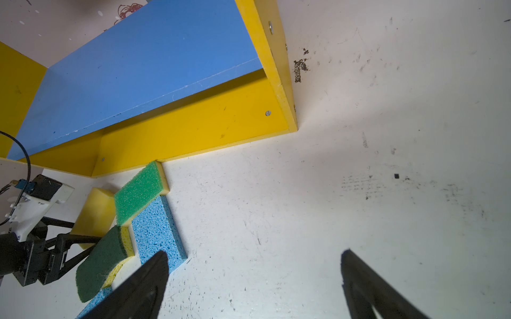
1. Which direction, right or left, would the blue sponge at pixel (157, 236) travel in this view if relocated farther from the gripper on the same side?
Left.
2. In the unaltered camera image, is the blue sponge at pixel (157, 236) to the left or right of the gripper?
Left.
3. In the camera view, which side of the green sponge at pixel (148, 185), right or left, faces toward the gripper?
Right.
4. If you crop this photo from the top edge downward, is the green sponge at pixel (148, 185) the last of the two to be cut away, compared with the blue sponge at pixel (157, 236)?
No.
